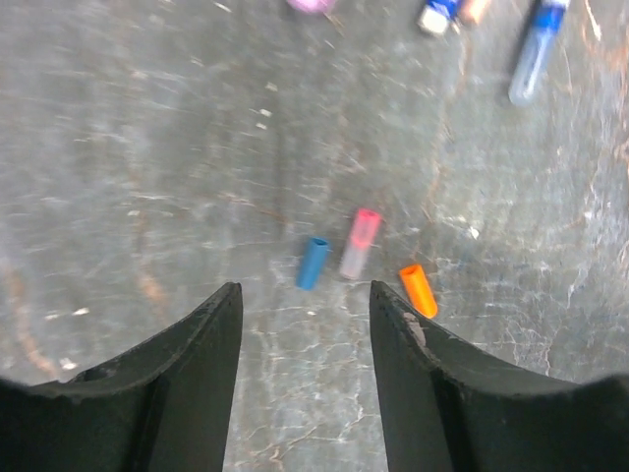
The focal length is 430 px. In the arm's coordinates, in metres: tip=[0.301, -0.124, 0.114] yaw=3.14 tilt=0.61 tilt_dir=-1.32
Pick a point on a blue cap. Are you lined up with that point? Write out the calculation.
Blue cap: pixel (314, 261)
Spot straight below the gripper: (336, 219)
Gap right in the image: about -0.012 m
Gap up in the image: about -0.023 m
Image right, in the arm's axes = (cos(yaw), sin(yaw)) = (cos(3.14), sin(3.14)) = (-1.000, 0.002)
Image up, in the arm's axes = (-sin(yaw), cos(yaw)) = (-0.002, -1.000)
Move = gap right * image right + gap up * image up = -0.012 * (-1.000, 0.002) + (-0.023) * (-0.002, -1.000) = (0.012, 0.023) m
Goal = tip + move = (0.301, -0.124) + (0.012, 0.023) = (0.313, -0.101) m
Length of the move = sqrt(0.012^2 + 0.023^2) = 0.026 m
Lined up (within 0.02 m)? 0.026 >= 0.02, so no
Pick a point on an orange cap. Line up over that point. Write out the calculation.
Orange cap: pixel (412, 274)
Spot straight below the gripper: (336, 219)
Gap right in the image: about 0.044 m
Gap up in the image: about -0.029 m
Image right, in the arm's axes = (cos(yaw), sin(yaw)) = (cos(3.14), sin(3.14)) = (-1.000, 0.002)
Image up, in the arm's axes = (-sin(yaw), cos(yaw)) = (-0.002, -1.000)
Move = gap right * image right + gap up * image up = 0.044 * (-1.000, 0.002) + (-0.029) * (-0.002, -1.000) = (-0.044, 0.029) m
Goal = tip + move = (0.301, -0.124) + (-0.044, 0.029) = (0.257, -0.095) m
Length of the move = sqrt((-0.044)^2 + 0.029^2) = 0.053 m
Lined up before the move (within 0.02 m)? 0.053 >= 0.02, so no
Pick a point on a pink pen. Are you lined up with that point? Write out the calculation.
Pink pen: pixel (366, 225)
Spot straight below the gripper: (336, 219)
Gap right in the image: about 0.017 m
Gap up in the image: about -0.001 m
Image right, in the arm's axes = (cos(yaw), sin(yaw)) = (cos(3.14), sin(3.14)) = (-1.000, 0.002)
Image up, in the arm's axes = (-sin(yaw), cos(yaw)) = (-0.002, -1.000)
Move = gap right * image right + gap up * image up = 0.017 * (-1.000, 0.002) + (-0.001) * (-0.002, -1.000) = (-0.017, 0.001) m
Goal = tip + move = (0.301, -0.124) + (-0.017, 0.001) = (0.284, -0.123) m
Length of the move = sqrt((-0.017)^2 + 0.001^2) = 0.017 m
Lined up (within 0.02 m)? 0.017 < 0.02, so yes
